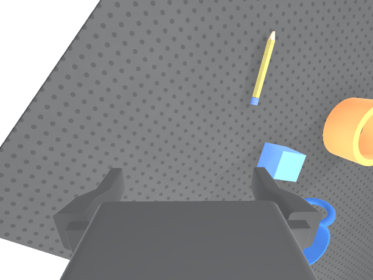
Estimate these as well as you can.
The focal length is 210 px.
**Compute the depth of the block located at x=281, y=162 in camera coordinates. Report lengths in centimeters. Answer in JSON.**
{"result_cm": 27.6}

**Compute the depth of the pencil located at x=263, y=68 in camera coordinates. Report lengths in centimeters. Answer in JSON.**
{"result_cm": 26.5}

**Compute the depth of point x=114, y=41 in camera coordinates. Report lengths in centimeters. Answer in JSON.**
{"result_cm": 22.1}

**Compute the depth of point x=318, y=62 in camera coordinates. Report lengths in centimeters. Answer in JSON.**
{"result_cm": 29.6}

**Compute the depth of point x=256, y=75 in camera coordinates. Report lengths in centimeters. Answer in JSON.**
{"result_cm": 27.5}

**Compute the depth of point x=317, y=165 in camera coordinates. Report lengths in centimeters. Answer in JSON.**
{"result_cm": 35.1}

